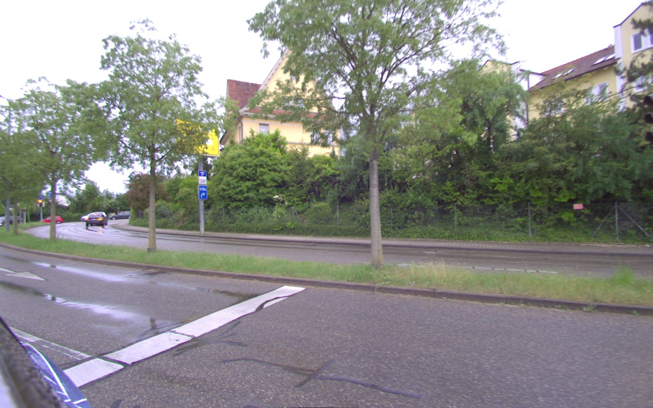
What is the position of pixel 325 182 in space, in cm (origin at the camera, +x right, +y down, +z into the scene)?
(26, -126, 2143)

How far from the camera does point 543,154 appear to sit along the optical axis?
43.9ft

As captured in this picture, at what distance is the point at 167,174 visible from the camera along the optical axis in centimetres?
1082

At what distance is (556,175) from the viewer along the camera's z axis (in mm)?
14428

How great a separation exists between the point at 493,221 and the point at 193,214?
21.2 m

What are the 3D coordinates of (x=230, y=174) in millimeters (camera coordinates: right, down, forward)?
(-6452, -1930, 24016)

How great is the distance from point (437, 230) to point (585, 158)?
6.52 m

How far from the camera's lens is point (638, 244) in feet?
43.1

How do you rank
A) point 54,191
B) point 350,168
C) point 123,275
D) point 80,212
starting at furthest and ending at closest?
point 80,212
point 350,168
point 54,191
point 123,275

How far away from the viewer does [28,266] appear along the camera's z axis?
35.4 ft

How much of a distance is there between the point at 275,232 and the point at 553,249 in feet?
45.7

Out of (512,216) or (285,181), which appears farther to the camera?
(285,181)

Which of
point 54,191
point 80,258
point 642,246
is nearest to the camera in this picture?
point 80,258

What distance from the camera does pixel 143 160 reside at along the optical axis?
30.1 ft

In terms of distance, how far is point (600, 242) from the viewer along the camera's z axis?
1368 cm

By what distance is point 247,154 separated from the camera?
2400 cm

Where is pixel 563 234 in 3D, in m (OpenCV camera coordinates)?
(10.35, 1.30, 14.48)

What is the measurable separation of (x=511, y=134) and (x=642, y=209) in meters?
5.46

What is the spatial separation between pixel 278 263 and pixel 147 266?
3.77m

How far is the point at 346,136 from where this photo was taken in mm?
8455

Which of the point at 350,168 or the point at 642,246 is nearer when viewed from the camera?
the point at 642,246

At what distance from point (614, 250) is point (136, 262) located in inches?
671

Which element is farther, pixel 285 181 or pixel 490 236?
pixel 285 181
